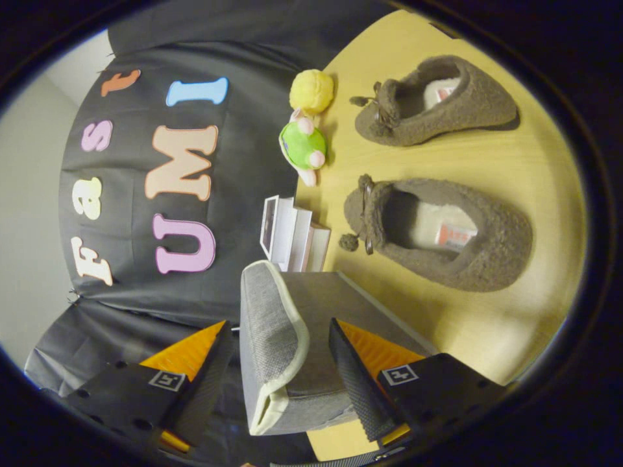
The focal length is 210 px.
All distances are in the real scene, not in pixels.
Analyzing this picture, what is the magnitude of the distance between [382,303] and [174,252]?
0.94 meters

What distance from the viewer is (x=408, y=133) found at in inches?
7.03

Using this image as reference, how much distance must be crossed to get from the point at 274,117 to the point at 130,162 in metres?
0.71

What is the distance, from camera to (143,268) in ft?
2.67

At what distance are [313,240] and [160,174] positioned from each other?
0.80 m

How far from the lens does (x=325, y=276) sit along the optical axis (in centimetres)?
35.8

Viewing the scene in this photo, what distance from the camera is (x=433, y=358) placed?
0.07m

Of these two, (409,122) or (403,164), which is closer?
(409,122)

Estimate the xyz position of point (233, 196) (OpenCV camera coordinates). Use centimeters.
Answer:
(-33.1, -18.8, 85.8)

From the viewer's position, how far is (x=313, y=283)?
31.7cm

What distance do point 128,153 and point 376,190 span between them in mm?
1098

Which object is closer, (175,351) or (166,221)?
(175,351)

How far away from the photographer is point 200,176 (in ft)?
2.61

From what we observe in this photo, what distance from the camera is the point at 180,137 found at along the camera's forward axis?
0.71m

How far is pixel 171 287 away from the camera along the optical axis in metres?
0.87

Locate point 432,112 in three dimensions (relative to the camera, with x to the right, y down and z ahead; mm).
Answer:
(108, -117, 129)

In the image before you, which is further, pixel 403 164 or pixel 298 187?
pixel 298 187
